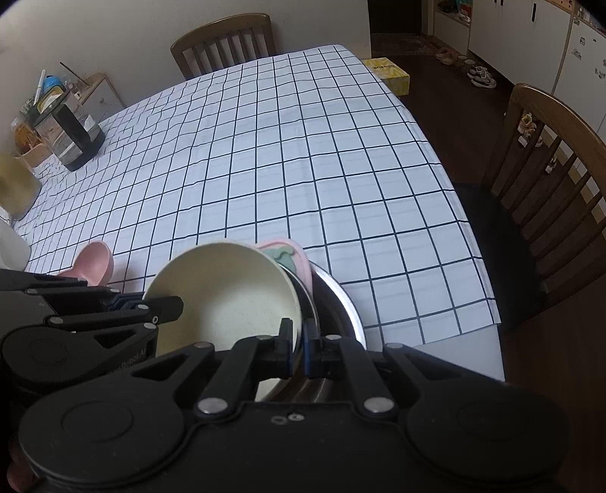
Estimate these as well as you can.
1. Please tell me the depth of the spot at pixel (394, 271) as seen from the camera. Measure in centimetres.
I'd say 27.8 centimetres.
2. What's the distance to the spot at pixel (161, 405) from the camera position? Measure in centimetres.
I'd say 5.2 centimetres.
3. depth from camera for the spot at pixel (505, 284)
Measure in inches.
It's about 21.6 inches away.
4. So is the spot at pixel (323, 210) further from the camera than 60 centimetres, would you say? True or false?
false
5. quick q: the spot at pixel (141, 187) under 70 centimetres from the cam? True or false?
true
